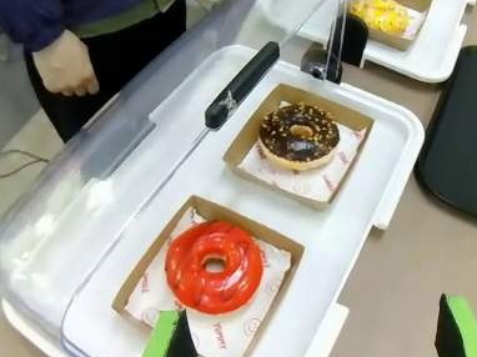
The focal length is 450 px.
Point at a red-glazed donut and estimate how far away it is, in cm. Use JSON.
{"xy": [202, 290], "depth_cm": 39.7}
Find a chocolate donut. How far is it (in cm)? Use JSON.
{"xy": [300, 136], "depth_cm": 52.3}
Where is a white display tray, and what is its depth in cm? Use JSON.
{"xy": [427, 61], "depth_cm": 65.2}
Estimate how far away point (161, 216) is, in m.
0.48
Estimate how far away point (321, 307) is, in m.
0.43
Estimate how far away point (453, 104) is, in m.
0.62
